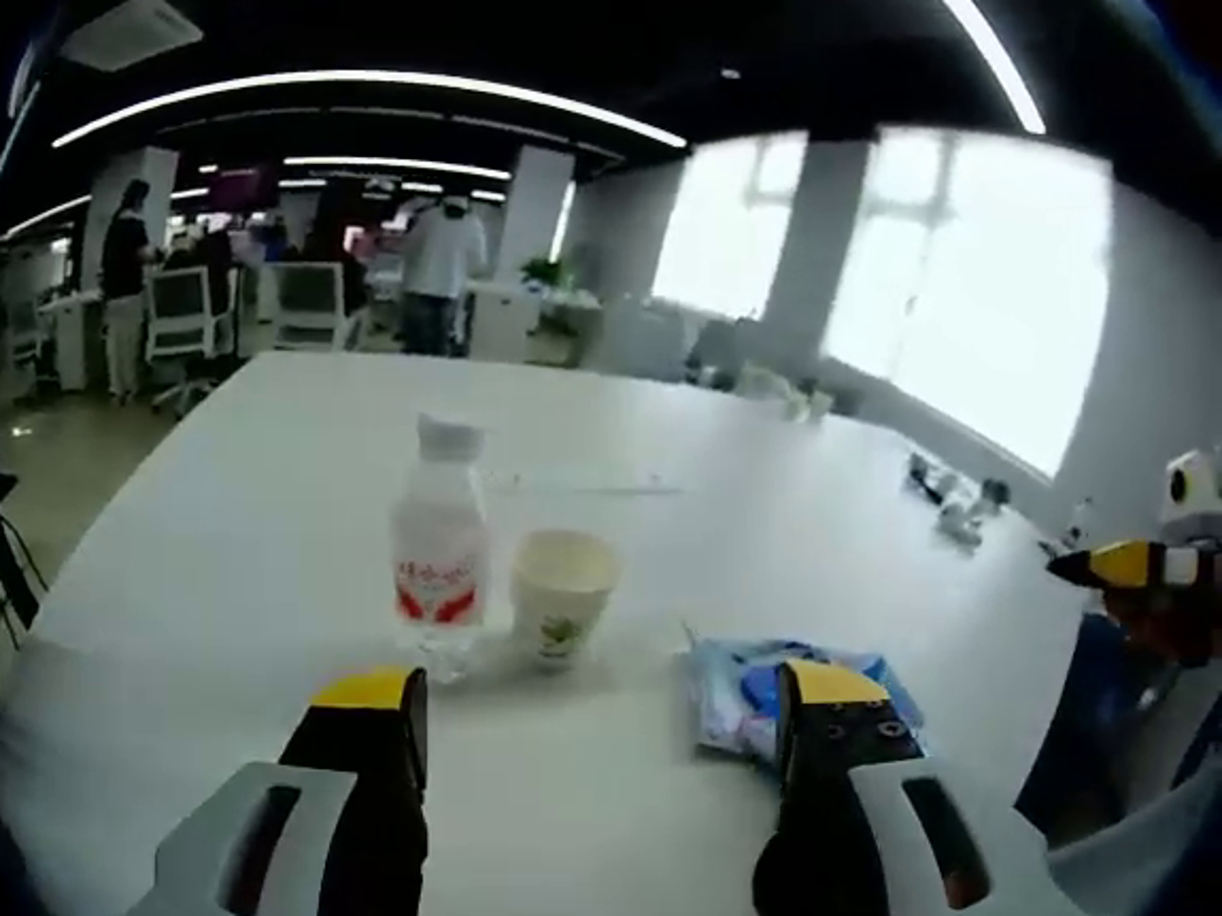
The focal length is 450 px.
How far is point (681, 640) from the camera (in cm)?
35.2
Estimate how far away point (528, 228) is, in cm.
518.1
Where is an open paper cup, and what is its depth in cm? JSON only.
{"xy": [562, 594], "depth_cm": 25.9}
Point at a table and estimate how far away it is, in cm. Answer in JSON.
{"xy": [224, 574], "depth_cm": 28.0}
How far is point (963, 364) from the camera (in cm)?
169.9
